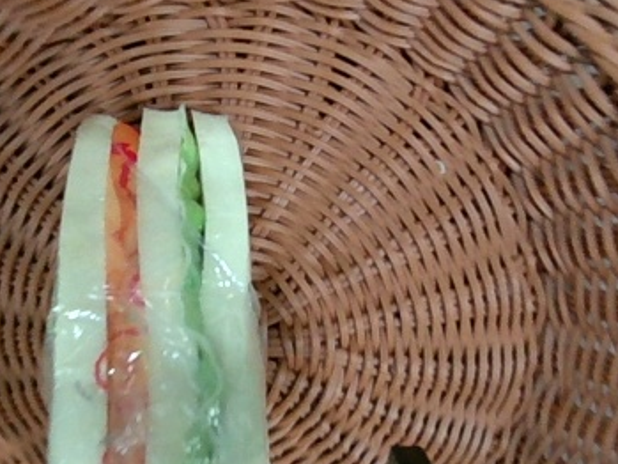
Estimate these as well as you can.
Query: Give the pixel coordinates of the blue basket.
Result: I can't find the blue basket in this picture.
Query: Is there a sandwich in this image? Answer yes or no.
Result: Yes
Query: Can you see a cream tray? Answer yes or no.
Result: No
Query: What is the depth value of the basket @ (468, 156)? Roughly is fine.
Result: 23 centimetres from the camera.
